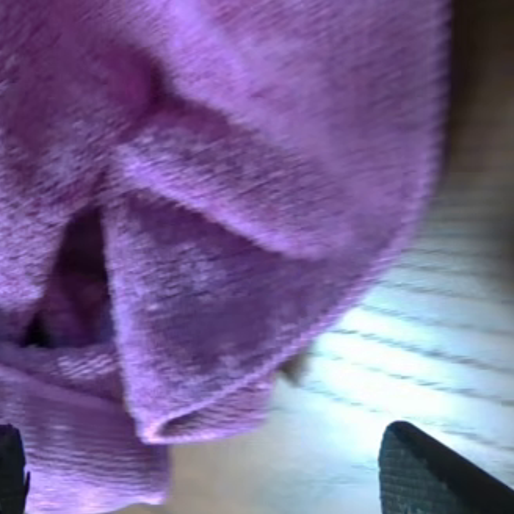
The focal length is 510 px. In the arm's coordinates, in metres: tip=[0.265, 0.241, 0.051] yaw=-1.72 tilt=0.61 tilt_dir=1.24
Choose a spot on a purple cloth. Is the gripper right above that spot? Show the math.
Purple cloth: pixel (118, 207)
Going straight down, the gripper lands at: (325, 340)
Gap right in the picture ≈ -0.051 m
Gap up in the picture ≈ 0.037 m
Picture right, in the arm's axes = (cos(yaw), sin(yaw)) = (cos(-1.72), sin(-1.72)) = (-0.149, -0.989)
Picture up, in the arm's axes = (-sin(yaw), cos(yaw)) = (0.989, -0.149)
Move = gap right × picture right + gap up × picture up = -0.051 × (-0.149, -0.989) + 0.037 × (0.989, -0.149) = (0.044, 0.045) m
Target = tip + move = (0.265, 0.241) + (0.044, 0.045) = (0.309, 0.286) m
Length of the move = √(0.044² + 0.045²) = 0.063 m
Lined up (within 0.02 m)? 0.063 ≥ 0.02, so no
